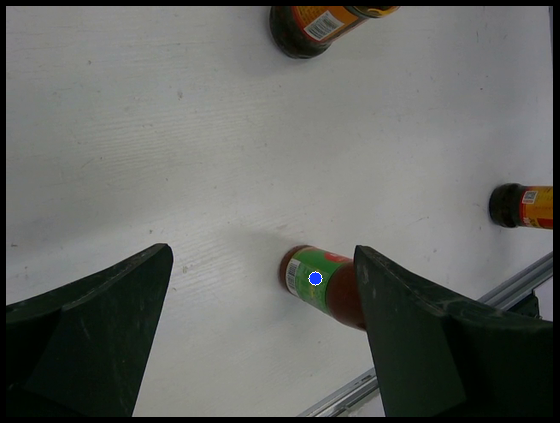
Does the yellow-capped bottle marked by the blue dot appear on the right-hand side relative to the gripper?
Yes
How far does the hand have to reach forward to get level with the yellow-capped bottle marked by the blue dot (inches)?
2
